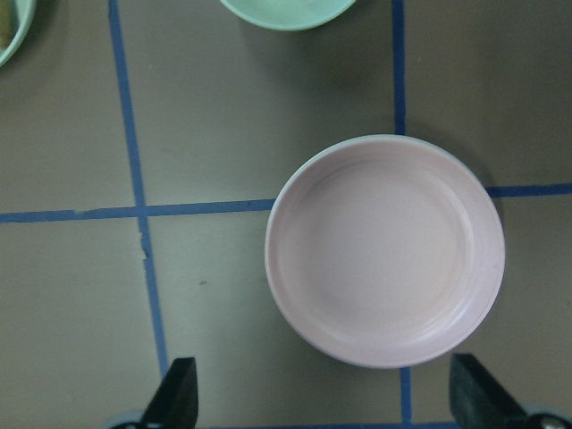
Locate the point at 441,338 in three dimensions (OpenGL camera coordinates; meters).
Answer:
(0.139, -0.112, -0.379)

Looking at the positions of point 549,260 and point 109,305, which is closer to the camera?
point 549,260

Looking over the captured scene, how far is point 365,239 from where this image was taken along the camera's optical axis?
384 mm

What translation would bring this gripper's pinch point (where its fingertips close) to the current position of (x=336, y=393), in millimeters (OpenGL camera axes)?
(36, -123, -261)

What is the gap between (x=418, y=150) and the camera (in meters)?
0.35

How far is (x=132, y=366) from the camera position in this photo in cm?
42.7

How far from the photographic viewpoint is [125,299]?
0.41 meters

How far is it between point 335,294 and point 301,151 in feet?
0.45

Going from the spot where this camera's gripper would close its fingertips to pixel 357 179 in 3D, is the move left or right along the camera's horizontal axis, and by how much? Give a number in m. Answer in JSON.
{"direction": "right", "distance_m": 0.049}

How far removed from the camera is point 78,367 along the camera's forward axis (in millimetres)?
430

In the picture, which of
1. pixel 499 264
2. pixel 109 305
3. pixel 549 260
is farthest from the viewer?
pixel 109 305

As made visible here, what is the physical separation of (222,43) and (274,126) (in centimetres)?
8.4

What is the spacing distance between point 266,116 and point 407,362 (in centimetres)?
25.7

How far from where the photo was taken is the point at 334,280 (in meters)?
0.39

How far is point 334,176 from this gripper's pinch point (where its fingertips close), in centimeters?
22.9

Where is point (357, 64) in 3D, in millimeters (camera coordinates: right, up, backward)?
(61, 132, -361)

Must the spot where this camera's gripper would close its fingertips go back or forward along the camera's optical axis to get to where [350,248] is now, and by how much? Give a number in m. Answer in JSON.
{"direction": "forward", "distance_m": 0.226}

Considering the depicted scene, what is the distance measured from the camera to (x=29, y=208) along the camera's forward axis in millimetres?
401

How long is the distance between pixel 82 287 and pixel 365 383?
0.30 m

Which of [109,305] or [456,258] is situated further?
[109,305]

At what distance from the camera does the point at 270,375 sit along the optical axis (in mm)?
421

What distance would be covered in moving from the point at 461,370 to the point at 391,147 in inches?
9.46

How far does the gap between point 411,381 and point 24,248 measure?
0.41 meters

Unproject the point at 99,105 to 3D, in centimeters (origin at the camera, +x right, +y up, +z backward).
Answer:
(-17.3, 10.2, -37.9)

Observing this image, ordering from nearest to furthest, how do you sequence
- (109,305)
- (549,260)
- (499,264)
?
1. (499,264)
2. (549,260)
3. (109,305)

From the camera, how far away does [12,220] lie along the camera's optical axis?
1.327ft
